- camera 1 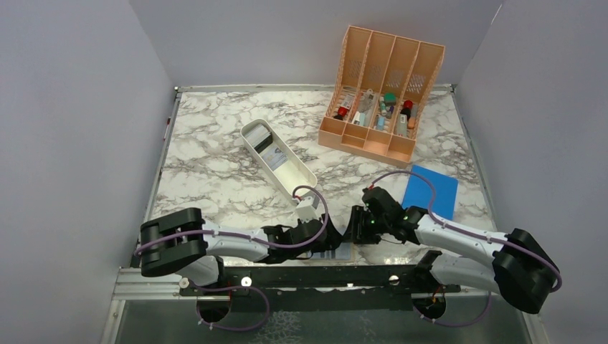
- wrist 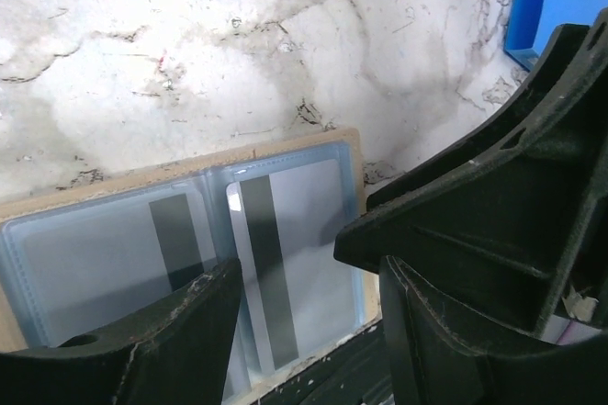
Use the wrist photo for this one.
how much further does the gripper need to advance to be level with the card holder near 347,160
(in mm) 56 millimeters
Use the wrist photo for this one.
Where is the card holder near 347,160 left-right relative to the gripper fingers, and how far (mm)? right by 15 millimeters
